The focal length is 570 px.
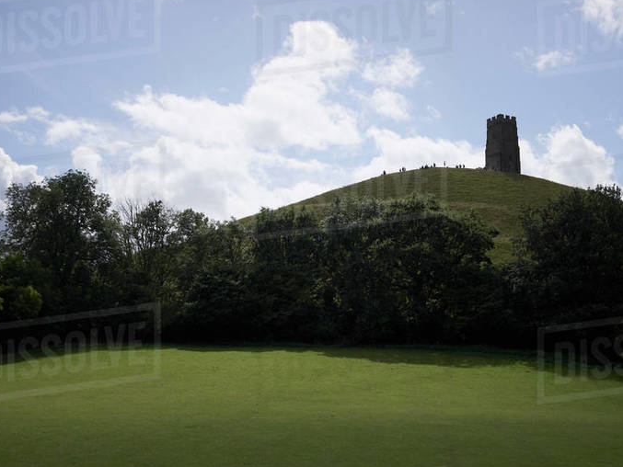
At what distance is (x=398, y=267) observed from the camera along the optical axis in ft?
180

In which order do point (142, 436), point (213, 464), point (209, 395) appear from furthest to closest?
point (209, 395)
point (142, 436)
point (213, 464)

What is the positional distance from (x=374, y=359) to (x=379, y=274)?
10931 millimetres

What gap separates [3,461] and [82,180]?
55.3 metres

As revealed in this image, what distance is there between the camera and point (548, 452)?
57.6ft

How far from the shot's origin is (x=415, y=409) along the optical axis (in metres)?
28.1

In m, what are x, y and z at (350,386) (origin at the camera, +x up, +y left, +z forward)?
(-10.01, -2.54, 36.59)

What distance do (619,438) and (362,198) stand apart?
48.0m

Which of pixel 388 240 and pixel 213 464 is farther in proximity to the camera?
pixel 388 240

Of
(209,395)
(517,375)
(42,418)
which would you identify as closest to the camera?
(42,418)

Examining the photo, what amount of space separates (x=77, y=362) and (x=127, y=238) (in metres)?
26.1

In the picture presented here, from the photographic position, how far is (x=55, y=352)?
169 ft

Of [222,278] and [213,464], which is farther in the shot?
[222,278]

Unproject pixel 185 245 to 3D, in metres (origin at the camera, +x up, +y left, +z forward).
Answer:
(-1.66, 15.06, 70.11)

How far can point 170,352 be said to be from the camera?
50228mm

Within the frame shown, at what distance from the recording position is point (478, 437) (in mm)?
20341

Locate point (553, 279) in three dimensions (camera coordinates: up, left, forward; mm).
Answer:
(-3963, -20487, 47437)

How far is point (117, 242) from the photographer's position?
67.5 meters

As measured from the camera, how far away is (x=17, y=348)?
53297mm

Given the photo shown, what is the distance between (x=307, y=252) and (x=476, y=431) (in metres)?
41.4

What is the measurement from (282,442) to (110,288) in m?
48.2

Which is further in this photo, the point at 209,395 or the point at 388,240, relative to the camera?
the point at 388,240

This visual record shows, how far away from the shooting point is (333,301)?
188 ft
